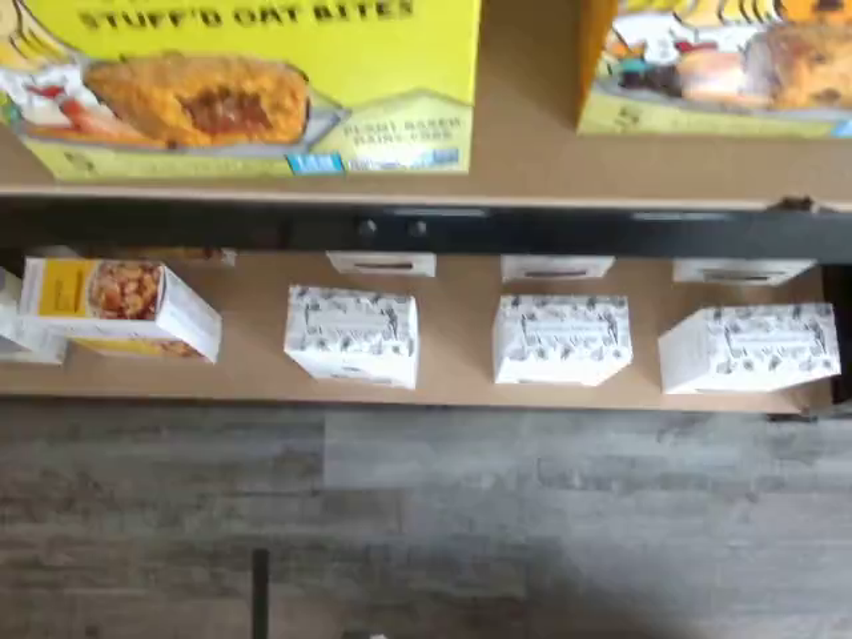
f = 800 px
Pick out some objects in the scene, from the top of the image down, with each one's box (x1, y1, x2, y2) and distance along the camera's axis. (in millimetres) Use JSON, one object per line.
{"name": "yellow food box", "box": [0, 0, 479, 180], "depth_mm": 242}
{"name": "yellow food box", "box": [579, 0, 852, 138], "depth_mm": 255}
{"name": "white and yellow box", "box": [327, 252, 437, 277], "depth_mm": 920}
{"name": "white and yellow box", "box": [501, 256, 615, 282], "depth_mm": 910}
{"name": "white and yellow box", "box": [21, 258, 222, 362], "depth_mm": 758}
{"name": "white and yellow box", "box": [674, 258, 816, 286], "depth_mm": 906}
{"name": "white and yellow box", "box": [0, 269, 67, 365], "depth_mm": 851}
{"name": "white and yellow box", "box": [285, 286, 419, 389], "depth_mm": 766}
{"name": "white and yellow box", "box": [494, 296, 632, 386], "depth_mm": 762}
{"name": "white and yellow box", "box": [659, 304, 840, 394], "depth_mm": 755}

